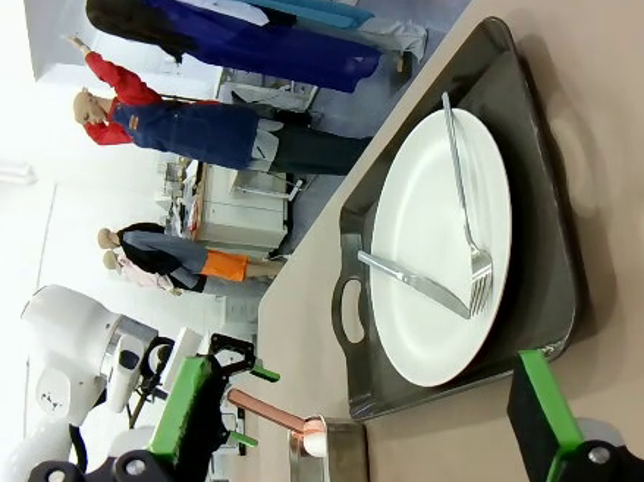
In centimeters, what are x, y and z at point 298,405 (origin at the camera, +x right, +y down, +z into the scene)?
(-4.6, 29.5, 92.7)

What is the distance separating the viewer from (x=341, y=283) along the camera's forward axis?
704 millimetres

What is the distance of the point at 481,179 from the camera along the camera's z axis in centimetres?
42.2

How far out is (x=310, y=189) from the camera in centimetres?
447.4

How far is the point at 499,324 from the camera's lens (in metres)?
0.400

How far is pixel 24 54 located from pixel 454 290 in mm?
4203

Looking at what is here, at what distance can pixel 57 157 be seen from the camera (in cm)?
442.2

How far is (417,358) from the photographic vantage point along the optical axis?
49.4 cm

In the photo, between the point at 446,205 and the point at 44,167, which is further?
the point at 44,167

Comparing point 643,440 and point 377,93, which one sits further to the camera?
point 377,93

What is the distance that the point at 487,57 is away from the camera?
0.434 meters

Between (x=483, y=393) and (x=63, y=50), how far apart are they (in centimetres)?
449.0

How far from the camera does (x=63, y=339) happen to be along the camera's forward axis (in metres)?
0.607

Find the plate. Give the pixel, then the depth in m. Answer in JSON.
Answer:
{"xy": [445, 251], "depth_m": 0.479}

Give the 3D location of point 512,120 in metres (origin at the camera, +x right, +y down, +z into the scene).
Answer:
(0.154, -0.098, 0.407)

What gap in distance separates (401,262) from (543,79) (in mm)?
249

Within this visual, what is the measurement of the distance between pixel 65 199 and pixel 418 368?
470.5cm

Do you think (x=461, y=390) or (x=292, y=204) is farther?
(x=292, y=204)
